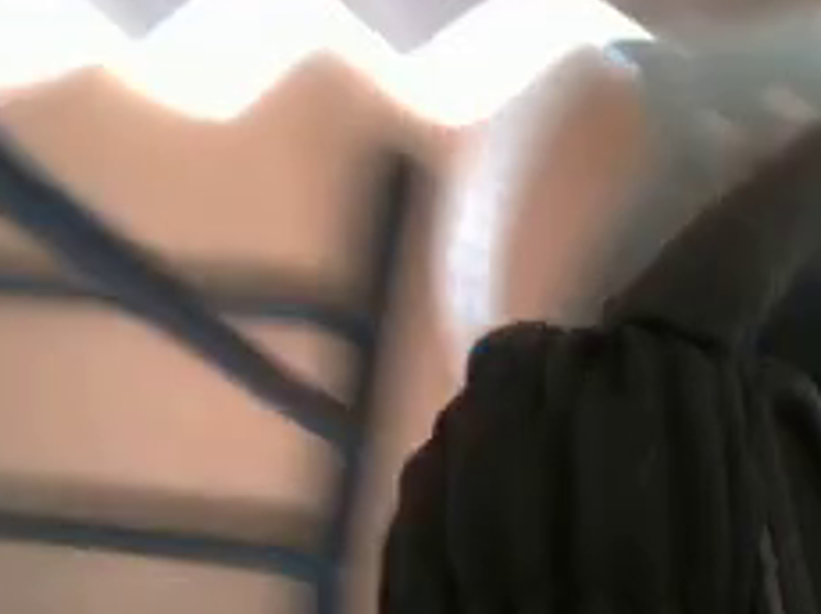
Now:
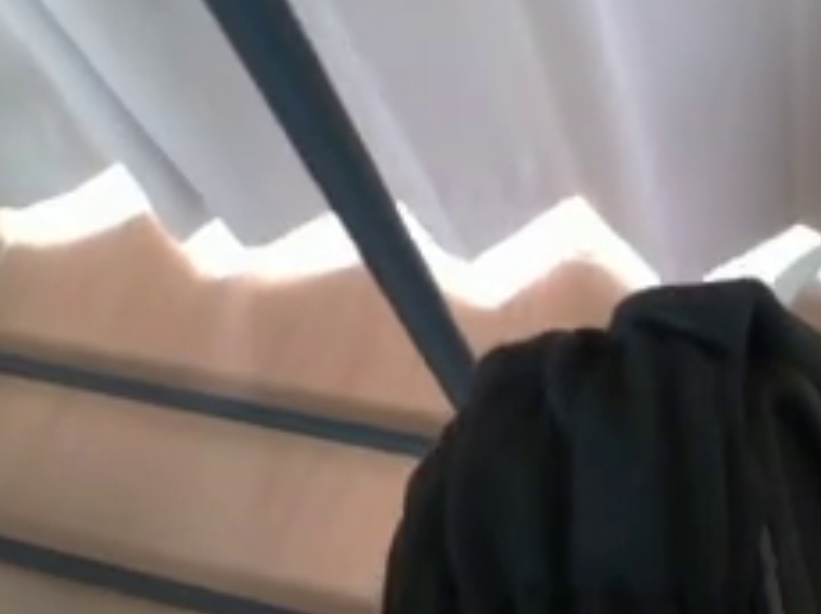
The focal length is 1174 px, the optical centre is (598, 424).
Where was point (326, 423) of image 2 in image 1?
[8, 274]
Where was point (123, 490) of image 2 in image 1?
out of view
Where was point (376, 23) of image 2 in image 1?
out of view
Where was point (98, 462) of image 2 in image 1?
out of view
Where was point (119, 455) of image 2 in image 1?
out of view
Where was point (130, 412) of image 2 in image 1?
out of view
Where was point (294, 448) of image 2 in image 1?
out of view
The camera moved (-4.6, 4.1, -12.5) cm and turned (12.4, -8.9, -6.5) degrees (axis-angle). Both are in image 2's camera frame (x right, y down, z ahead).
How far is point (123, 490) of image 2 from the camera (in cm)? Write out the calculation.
Match in image 1: out of view, so can't triangulate
Estimated depth ≈ 101.3 cm
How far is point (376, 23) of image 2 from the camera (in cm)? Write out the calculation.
Match in image 1: out of view, so can't triangulate
Estimated depth ≈ 77.3 cm
